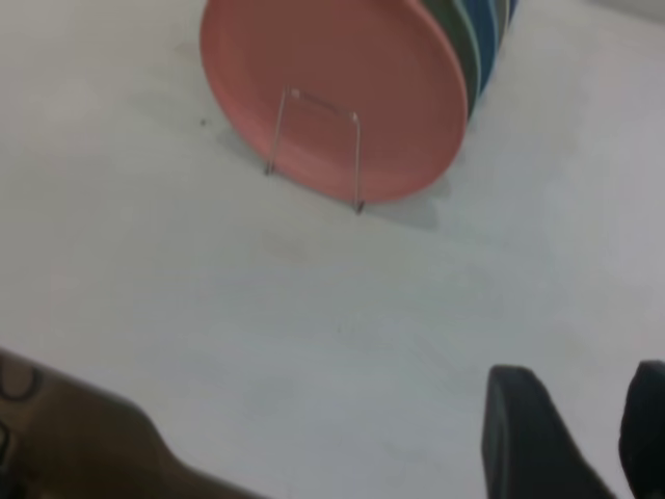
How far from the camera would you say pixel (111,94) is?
560 millimetres
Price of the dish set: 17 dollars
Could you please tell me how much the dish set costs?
17 dollars
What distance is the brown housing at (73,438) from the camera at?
427 millimetres
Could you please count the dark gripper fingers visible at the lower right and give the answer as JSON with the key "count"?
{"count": 2}
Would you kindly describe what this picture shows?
A row of colored plates, with a pinkish-red one in front, stands in a wire rack on a pale surface, with dark gripper fingers and a brown object at the edges of the view.
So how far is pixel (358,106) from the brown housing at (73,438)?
300 millimetres
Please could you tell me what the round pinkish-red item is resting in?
It is resting in a wire rack.
